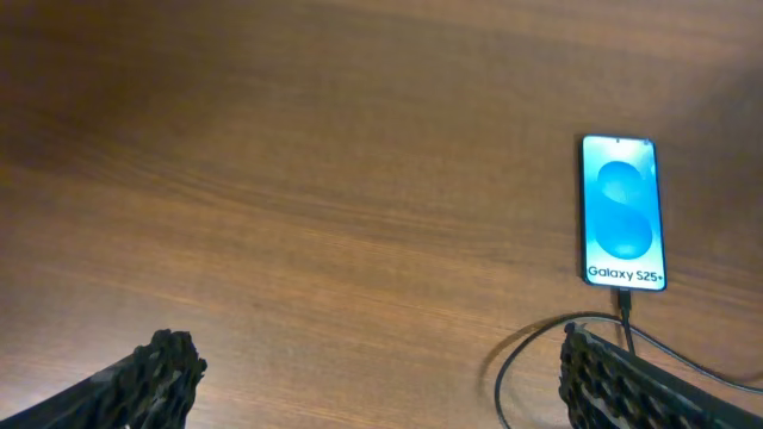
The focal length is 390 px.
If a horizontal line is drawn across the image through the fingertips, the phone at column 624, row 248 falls above it.
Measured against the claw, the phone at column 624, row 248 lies right.
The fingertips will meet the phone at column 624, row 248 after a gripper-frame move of 23.4 cm right, 12.0 cm down and 24.9 cm forward.
